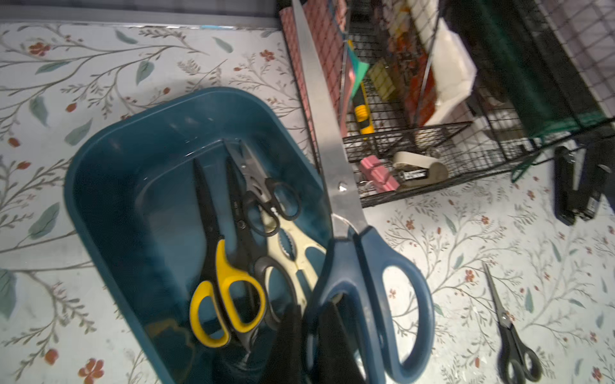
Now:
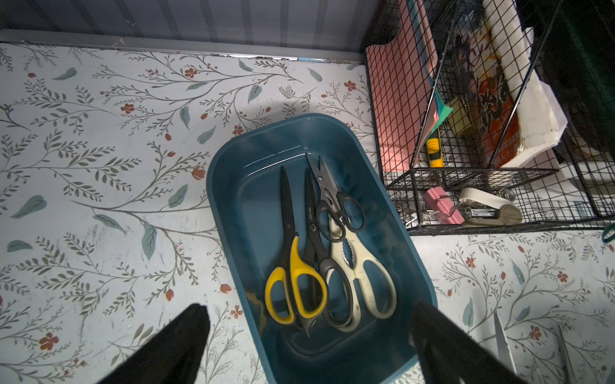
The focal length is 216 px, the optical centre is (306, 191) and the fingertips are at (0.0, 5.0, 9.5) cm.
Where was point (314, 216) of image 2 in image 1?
[241, 212]
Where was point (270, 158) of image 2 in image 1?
[176, 151]
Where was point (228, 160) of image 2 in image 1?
[103, 158]
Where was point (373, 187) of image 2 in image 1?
[301, 165]
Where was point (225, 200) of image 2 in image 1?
[115, 213]
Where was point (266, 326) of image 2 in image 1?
[197, 356]
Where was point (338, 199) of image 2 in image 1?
[267, 187]
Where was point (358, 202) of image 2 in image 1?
[290, 186]
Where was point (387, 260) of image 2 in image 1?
[329, 242]
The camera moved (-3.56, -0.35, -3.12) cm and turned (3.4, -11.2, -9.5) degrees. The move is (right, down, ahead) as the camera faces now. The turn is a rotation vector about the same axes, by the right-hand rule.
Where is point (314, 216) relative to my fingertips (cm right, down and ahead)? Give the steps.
Same point in image 1: (241, 212)
Lens distortion: small
Corrected for the turn = (241, 212) rotated by (-3.4, 11.2, 9.5) degrees = (281, 217)
Disparity in x = 281 - 314 = -33 px
Pixels from centre = 281 - 306 = -25 px
Depth = (focal length * move right - pixels from centre * move ahead) / disparity = (216 * (-3.56) - (-25) * (-3.12)) / (-33) = (-768.96 - 78) / (-33) = -846.96 / (-33) = 25.7 cm
Right of the camera = (x - centre x) * depth / focal length = (314 - 306) * 25.7 / 216 = 1.0 cm
Down from the camera = (y - centre y) * depth / focal length = (216 - 191) * 25.7 / 216 = 3.0 cm
Offset = (right, down, depth) - fingertips = (1.0, 3.0, 25.7) - (0.0, 5.0, 9.5) = (1.0, -2.0, 16.2) cm
If I closed now, would that point be between the fingertips? no
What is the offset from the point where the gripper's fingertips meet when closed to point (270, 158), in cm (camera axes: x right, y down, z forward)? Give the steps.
Same point in image 1: (176, 151)
Lens distortion: small
Corrected for the turn = (176, 151) rotated by (-3.4, 11.2, 9.5) degrees = (235, 151)
Disparity in x = 235 - 270 = -35 px
Pixels from centre = 235 - 306 = -71 px
Depth = (focal length * move right - pixels from centre * move ahead) / disparity = (216 * (-3.56) - (-71) * (-3.12)) / (-35) = (-768.96 - 221.52) / (-35) = -990.48 / (-35) = 28.3 cm
Right of the camera: about -4.7 cm
Down from the camera: about -4.0 cm
Offset = (right, down, depth) - fingertips = (-4.7, -4.0, 28.3) - (0.0, 5.0, 9.5) = (-4.7, -9.0, 18.8) cm
If I closed now, would that point be between the fingertips? no
